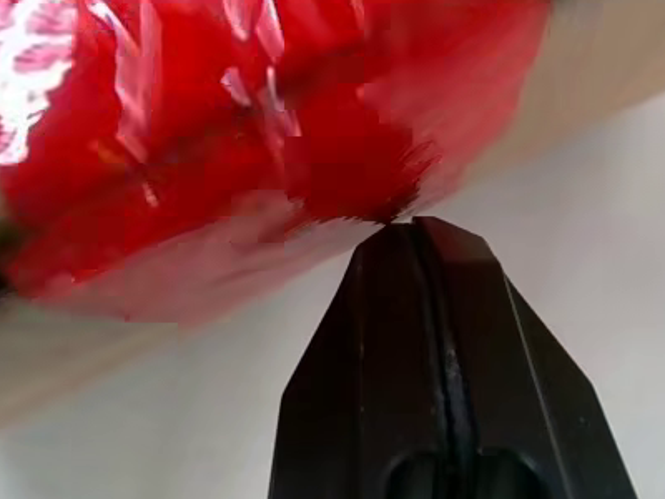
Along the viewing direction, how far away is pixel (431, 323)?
7.0 centimetres
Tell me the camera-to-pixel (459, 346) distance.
6.6 centimetres
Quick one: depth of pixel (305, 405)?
6.6 centimetres
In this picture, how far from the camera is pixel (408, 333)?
6.9 centimetres
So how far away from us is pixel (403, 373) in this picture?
6.5 centimetres
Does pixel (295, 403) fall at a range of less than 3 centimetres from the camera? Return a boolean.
false
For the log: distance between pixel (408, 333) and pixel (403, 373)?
0.5 centimetres
